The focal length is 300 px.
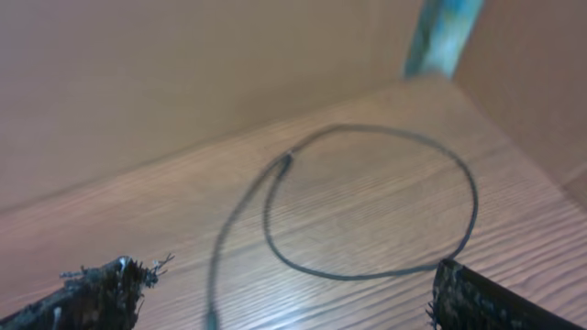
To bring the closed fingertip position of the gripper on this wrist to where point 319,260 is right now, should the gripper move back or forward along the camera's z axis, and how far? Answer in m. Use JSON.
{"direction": "forward", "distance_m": 0.244}

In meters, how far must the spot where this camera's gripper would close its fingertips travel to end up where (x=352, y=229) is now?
0.274

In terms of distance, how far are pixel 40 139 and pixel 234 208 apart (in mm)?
237

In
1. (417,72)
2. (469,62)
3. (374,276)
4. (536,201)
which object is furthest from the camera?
(417,72)

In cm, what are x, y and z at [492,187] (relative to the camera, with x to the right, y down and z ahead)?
(24.9, 3.0, 36.6)

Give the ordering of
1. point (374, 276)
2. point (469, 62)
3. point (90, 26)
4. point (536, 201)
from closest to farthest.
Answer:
point (90, 26) → point (374, 276) → point (536, 201) → point (469, 62)

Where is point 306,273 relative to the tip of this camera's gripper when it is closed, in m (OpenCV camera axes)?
(0.018, 0.088, 0.238)

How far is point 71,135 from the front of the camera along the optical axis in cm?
35.2

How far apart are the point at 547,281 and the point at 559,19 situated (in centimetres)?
27.2

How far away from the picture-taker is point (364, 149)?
16.40 inches

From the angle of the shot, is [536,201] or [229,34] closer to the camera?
[229,34]

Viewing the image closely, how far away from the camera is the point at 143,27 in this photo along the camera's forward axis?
288mm

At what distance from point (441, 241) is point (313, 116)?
0.801ft

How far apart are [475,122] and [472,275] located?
1.365 feet

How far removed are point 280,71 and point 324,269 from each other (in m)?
0.249

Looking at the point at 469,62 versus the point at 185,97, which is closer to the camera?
the point at 185,97

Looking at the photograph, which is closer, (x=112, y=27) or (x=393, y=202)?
(x=112, y=27)

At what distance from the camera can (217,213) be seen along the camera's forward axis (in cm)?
38.5

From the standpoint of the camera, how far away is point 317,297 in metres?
0.317

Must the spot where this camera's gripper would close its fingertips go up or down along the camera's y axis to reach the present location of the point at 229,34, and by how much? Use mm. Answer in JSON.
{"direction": "up", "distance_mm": 176}

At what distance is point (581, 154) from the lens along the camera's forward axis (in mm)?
327

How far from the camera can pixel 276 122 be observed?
1.496ft

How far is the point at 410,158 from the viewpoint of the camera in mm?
401

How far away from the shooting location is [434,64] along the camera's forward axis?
0.481 m

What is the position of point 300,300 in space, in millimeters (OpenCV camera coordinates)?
(10, 147, 318)

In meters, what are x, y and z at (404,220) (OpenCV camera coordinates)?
(0.135, 0.068, 0.355)

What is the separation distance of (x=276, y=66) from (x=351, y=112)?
0.144 m
